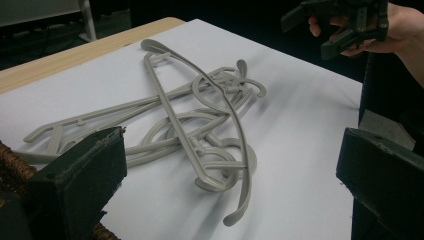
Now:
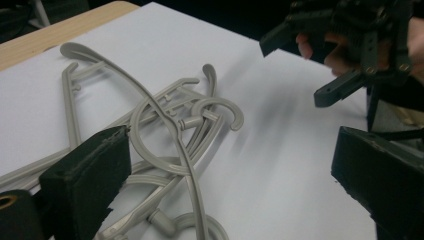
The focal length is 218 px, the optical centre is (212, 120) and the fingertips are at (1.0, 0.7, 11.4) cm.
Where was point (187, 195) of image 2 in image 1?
[231, 128]
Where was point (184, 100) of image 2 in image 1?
[225, 79]
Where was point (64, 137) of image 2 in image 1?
[150, 92]
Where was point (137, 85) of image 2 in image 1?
[195, 67]
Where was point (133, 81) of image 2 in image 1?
[192, 65]
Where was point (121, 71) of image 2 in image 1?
[183, 58]
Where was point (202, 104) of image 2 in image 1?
[238, 81]
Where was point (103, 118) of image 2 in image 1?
[172, 85]
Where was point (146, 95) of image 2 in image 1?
[201, 73]
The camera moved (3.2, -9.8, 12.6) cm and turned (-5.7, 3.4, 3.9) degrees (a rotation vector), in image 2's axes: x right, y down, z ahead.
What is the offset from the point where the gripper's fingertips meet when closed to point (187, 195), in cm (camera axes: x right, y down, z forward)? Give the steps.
Same point in image 1: (231, 128)
Lens distortion: small
With the camera's turn undone = (231, 128) rotated by (5.7, -3.4, -3.9) degrees = (218, 105)
Disparity in y = 105 − 195 = -90 px
Pixels from centre = 105 − 120 = -15 px
Depth = (focal length × move down − pixels from centre × move ahead) / disparity = (218 × (-9.8) − (-15) × 12.6) / (-90) = (-2136.4 − (-189)) / (-90) = -1947.4 / (-90) = 21.6 cm
Right of the camera = (x − centre x) × depth / focal length = (187 − 212) × 21.6 / 218 = -2.5 cm
Down from the camera = (y − centre y) × depth / focal length = (195 − 120) × 21.6 / 218 = 7.4 cm
From the fingertips = (right, down, depth) − fingertips = (-2.5, 7.4, 21.6) − (1.0, 0.7, 11.4) = (-3.5, 6.7, 10.2) cm
Between the fingers? no
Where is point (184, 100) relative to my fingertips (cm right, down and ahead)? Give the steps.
Same point in image 1: (225, 79)
Lens distortion: small
With the camera's turn undone = (225, 79) rotated by (5.7, -3.4, -3.9) degrees = (209, 56)
Disparity in y = 56 − 100 = -44 px
Pixels from centre = 56 − 120 = -64 px
Depth = (focal length × move down − pixels from centre × move ahead) / disparity = (218 × (-9.8) − (-64) × 12.6) / (-44) = (-2136.4 − (-806.4)) / (-44) = -1330 / (-44) = 30.2 cm
Right of the camera = (x − centre x) × depth / focal length = (184 − 212) × 30.2 / 218 = -3.9 cm
Down from the camera = (y − centre y) × depth / focal length = (100 − 120) × 30.2 / 218 = -2.8 cm
From the fingertips = (right, down, depth) − fingertips = (-3.9, -2.8, 30.2) − (1.0, 0.7, 11.4) = (-4.9, -3.5, 18.8) cm
Between the fingers? no
